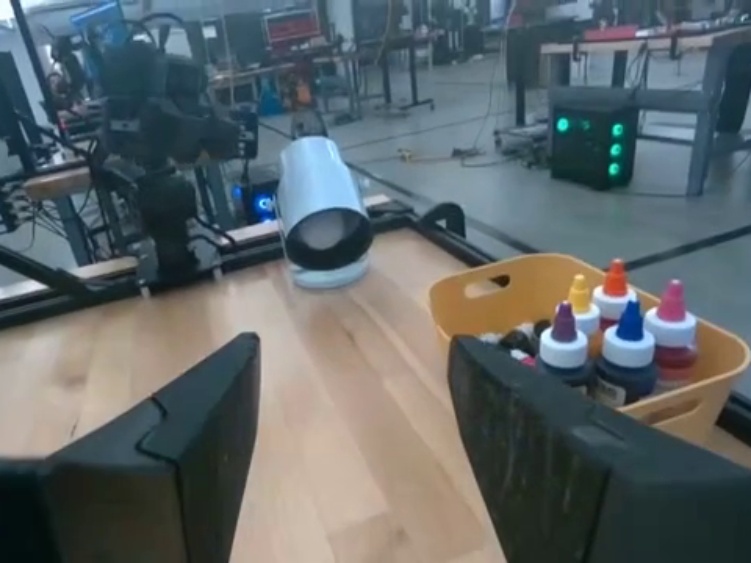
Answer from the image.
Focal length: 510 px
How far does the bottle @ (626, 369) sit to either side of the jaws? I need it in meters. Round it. right: 0.19 meters
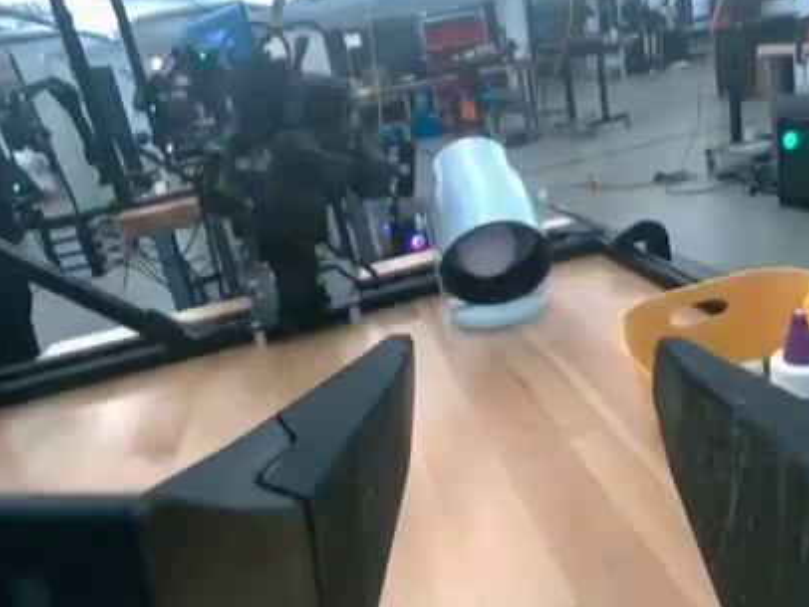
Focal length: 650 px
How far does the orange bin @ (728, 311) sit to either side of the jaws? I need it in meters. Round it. right: 0.17 meters
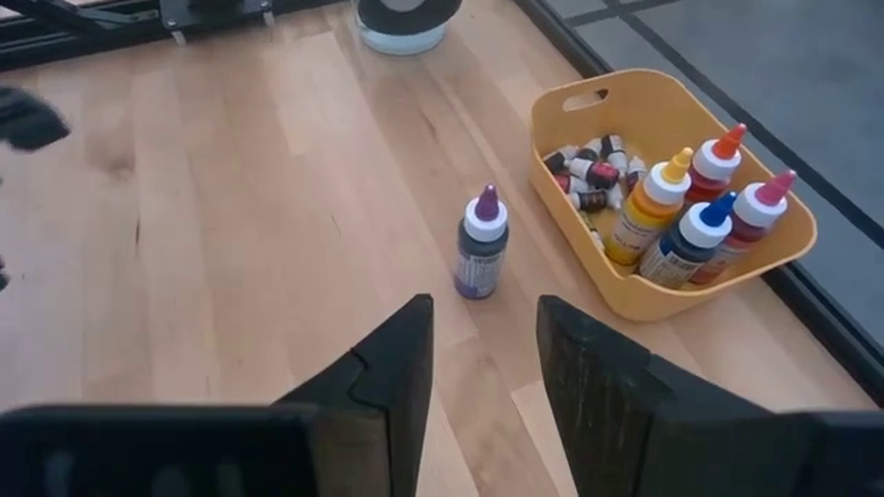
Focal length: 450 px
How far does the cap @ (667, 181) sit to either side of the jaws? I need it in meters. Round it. right: 0.14 meters
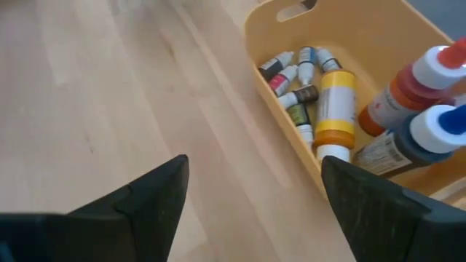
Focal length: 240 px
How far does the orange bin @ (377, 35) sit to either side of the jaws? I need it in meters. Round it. right: 0.13 meters
